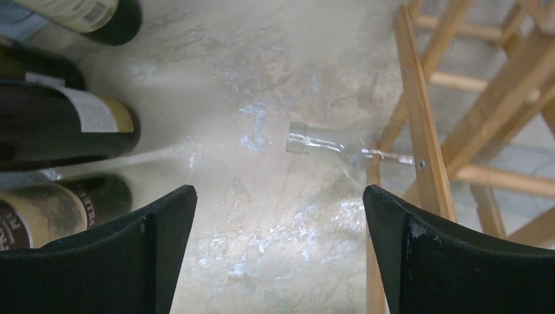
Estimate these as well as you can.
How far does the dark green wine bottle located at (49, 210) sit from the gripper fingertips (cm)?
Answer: I estimate 21.2 cm.
